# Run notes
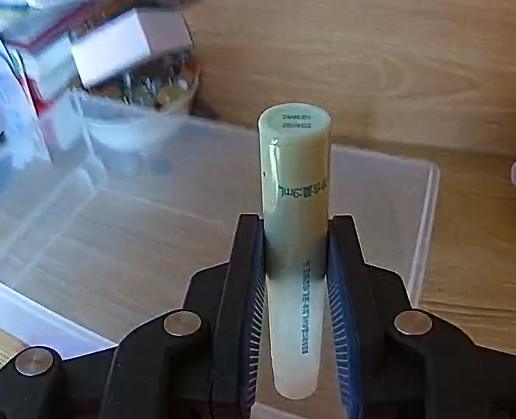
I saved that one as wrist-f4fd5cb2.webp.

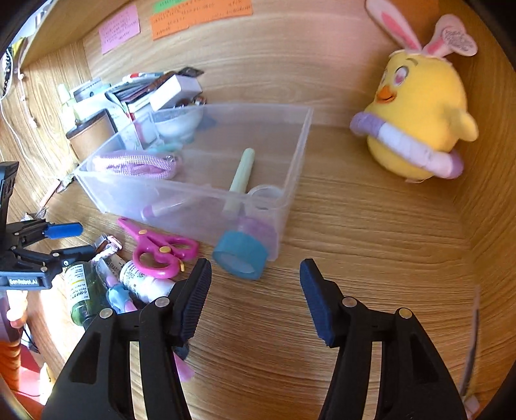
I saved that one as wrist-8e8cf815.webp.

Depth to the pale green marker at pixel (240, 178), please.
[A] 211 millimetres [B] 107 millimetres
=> [A] 211 millimetres
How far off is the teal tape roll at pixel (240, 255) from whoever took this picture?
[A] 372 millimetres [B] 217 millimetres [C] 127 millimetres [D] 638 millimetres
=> [C] 127 millimetres
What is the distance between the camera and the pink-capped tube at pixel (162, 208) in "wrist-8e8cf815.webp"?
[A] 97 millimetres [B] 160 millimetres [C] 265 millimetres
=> [B] 160 millimetres
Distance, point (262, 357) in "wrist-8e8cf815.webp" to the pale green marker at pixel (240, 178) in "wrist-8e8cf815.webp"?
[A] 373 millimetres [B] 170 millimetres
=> [B] 170 millimetres
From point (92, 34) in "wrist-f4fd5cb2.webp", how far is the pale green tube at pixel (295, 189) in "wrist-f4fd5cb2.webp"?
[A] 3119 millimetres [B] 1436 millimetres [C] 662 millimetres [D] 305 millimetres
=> [D] 305 millimetres
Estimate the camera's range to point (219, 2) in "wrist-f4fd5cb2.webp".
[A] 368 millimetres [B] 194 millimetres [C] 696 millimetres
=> [A] 368 millimetres
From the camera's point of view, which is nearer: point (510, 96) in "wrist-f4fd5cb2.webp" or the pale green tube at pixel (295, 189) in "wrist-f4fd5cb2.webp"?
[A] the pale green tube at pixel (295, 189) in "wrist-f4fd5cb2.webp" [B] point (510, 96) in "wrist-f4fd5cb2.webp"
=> [A] the pale green tube at pixel (295, 189) in "wrist-f4fd5cb2.webp"
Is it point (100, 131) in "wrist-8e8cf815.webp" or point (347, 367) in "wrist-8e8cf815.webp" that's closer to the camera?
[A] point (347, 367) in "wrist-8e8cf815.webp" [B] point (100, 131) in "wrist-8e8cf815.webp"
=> [A] point (347, 367) in "wrist-8e8cf815.webp"
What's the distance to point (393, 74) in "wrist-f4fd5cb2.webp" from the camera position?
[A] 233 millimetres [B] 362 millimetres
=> [B] 362 millimetres
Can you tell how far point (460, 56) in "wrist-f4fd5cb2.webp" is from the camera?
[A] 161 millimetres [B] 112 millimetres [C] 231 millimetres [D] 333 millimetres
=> [D] 333 millimetres
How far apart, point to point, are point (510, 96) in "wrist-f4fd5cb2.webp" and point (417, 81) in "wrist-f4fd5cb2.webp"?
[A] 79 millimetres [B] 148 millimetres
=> [A] 79 millimetres
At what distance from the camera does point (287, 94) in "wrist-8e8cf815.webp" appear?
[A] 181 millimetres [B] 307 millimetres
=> [B] 307 millimetres
